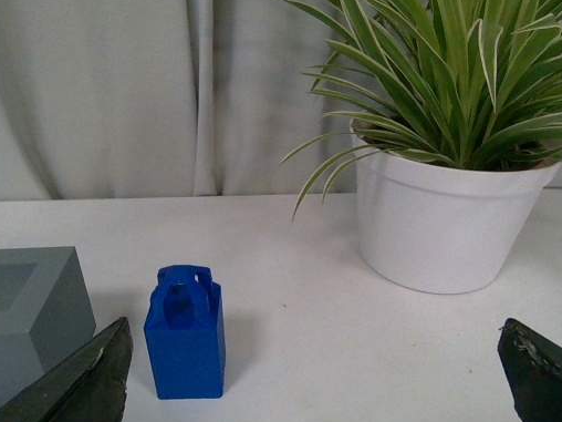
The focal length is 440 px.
Verify: the spot at (561,234) has smaller depth from the camera than the spot at (128,289). Answer yes or no.
No.
which one closer to camera, the spot at (210,156) or the smooth white plant pot located at (447,224)? Use a full sentence.
In the depth comparison of the spot at (210,156) and the smooth white plant pot located at (447,224), the closer one is the smooth white plant pot located at (447,224).
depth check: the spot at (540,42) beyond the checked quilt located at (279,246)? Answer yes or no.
I don't see the checked quilt anywhere in the frame.
Quick one: depth of the spot at (250,174)? Give it in centimeters. Use a full sentence.
The distance between the lens and the spot at (250,174) is 58.1 centimetres.
